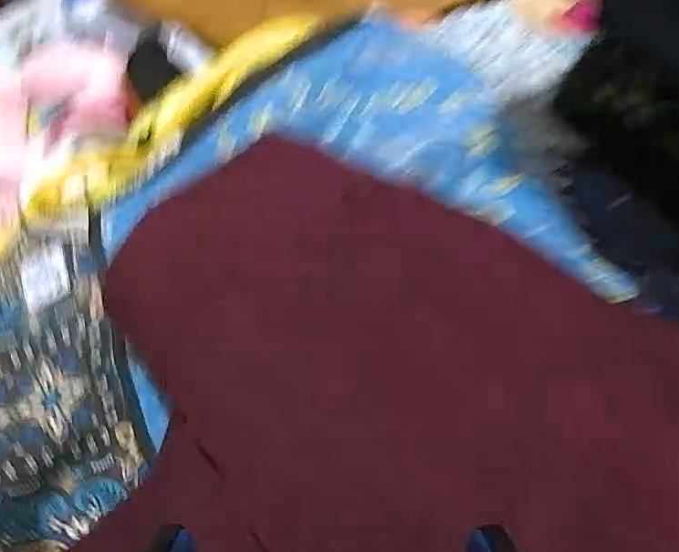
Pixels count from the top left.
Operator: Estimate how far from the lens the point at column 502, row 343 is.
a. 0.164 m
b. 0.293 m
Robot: a.
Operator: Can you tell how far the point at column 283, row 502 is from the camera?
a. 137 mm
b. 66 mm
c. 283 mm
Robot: a.
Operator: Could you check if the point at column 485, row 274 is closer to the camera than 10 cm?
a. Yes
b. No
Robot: b.
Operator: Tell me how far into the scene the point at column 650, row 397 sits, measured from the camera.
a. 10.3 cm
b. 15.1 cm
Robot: b.
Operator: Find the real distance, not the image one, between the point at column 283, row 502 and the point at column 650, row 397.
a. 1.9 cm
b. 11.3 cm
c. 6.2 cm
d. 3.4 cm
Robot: b.
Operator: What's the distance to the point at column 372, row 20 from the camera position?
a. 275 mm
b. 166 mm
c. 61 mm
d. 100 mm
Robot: a.
